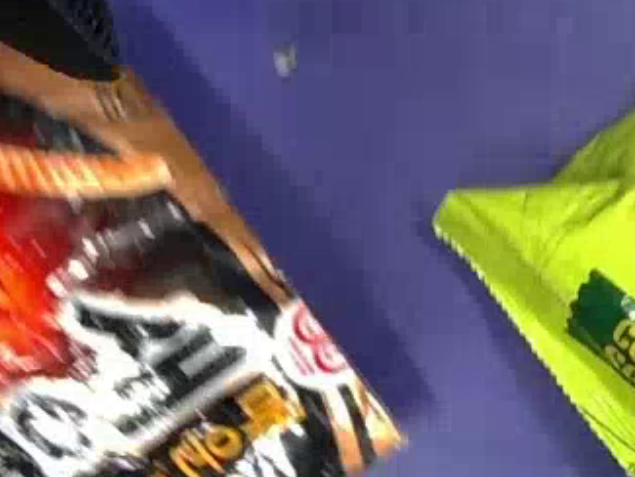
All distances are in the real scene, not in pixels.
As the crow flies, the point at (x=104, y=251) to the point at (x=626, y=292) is 14.2 cm.
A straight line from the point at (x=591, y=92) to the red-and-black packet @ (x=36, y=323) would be 17.8 cm long.
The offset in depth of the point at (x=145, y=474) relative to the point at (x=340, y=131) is -4.0 cm.
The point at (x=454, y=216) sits 23.1 cm from the camera.
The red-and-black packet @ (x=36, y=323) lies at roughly 21.6 cm from the camera.
